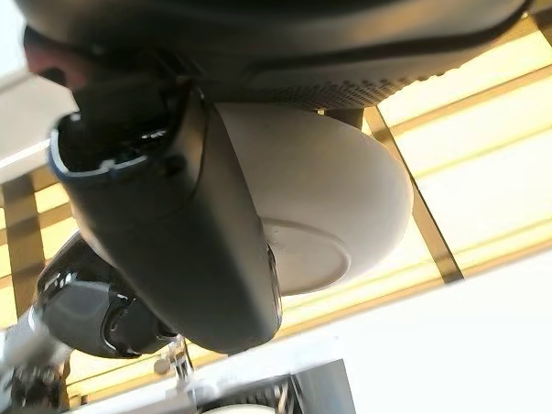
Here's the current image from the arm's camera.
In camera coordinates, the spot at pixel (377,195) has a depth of 4.0 inches.
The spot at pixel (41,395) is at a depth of 8.6 inches.
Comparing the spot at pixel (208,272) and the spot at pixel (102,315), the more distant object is the spot at pixel (102,315).
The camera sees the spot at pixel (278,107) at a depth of 3.1 inches.
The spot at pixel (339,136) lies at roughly 3.4 inches from the camera.
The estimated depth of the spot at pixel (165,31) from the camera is 1.5 inches.
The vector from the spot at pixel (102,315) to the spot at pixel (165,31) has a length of 7.4 inches.
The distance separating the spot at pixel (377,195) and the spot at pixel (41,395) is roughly 12.0 inches.
